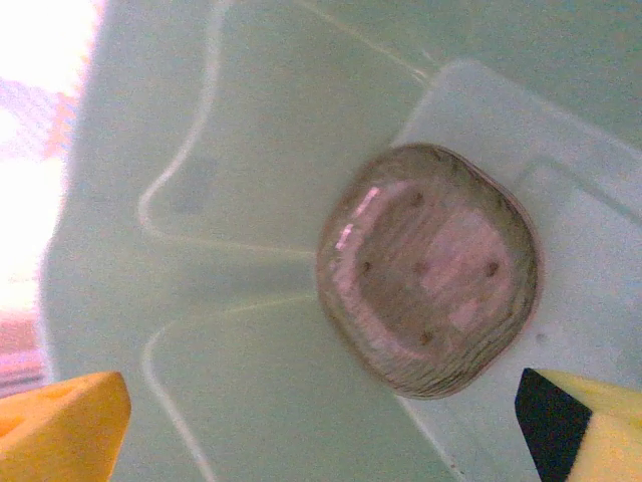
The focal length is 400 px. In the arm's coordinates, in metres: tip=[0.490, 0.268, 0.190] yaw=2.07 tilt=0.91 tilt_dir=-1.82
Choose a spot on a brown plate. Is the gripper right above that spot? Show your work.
Brown plate: pixel (426, 266)
Where the gripper would land: (536, 328)
Gap right in the image ≈ -0.061 m
Gap up in the image ≈ 0.036 m
Image right, in the arm's axes = (cos(yaw), sin(yaw)) = (cos(2.07), sin(2.07)) = (-0.479, 0.878)
Image up, in the arm's axes = (-sin(yaw), cos(yaw)) = (-0.878, -0.479)
Move = gap right × image right + gap up × image up = -0.061 × (-0.479, 0.878) + 0.036 × (-0.878, -0.479) = (-0.002, -0.071) m
Goal = tip + move = (0.490, 0.268) + (-0.002, -0.071) = (0.488, 0.197) m
Distance to move = √((-0.002)² + (-0.071)²) = 0.071 m
Lined up (within 0.02 m)? 0.071 ≥ 0.02, so no
